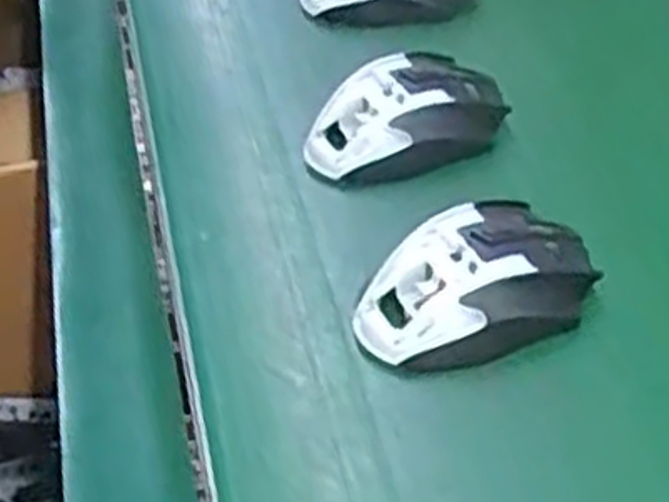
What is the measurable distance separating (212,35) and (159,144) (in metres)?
0.110

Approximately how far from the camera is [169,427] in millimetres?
476

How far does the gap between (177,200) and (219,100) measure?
0.097 meters

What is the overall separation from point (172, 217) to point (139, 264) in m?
0.070

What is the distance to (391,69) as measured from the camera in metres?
0.629

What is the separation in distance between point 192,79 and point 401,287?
0.257 metres

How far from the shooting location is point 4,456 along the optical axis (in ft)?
3.221

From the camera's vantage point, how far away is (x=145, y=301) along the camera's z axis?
20.63 inches

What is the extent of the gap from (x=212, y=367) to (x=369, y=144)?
6.47 inches

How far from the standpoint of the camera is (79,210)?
23.17 inches

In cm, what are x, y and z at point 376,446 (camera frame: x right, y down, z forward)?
(1.7, 8.1, 47.7)

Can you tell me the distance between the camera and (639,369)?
0.933m

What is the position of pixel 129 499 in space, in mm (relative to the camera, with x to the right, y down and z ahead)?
(-81, 98, 457)

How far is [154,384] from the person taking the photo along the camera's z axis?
1.609 feet

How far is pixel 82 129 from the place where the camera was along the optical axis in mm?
657

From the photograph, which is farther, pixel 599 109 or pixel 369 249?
pixel 599 109

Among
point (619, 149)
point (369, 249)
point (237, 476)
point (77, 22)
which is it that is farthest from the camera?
point (619, 149)

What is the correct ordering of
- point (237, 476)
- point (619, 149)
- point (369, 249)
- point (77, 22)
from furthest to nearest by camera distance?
point (619, 149)
point (77, 22)
point (369, 249)
point (237, 476)

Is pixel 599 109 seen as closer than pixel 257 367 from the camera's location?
No

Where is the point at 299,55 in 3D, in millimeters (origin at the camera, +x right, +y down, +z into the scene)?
(-23, -126, 727)

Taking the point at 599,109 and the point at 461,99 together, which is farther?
the point at 599,109

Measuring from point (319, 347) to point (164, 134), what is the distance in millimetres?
215

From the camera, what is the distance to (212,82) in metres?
0.710
